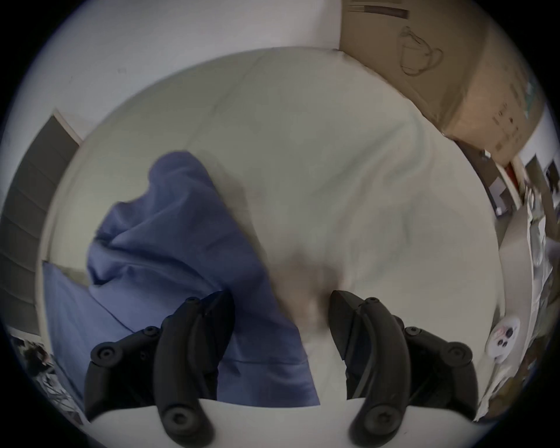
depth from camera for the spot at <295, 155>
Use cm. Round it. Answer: About 13 centimetres.
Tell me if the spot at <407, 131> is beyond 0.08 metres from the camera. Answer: Yes.
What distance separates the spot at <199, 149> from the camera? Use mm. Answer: About 141 millimetres.
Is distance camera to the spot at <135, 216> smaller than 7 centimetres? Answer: No.
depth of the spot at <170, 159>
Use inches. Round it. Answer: About 5 inches.
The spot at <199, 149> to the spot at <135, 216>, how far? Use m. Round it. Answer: About 0.10 metres.
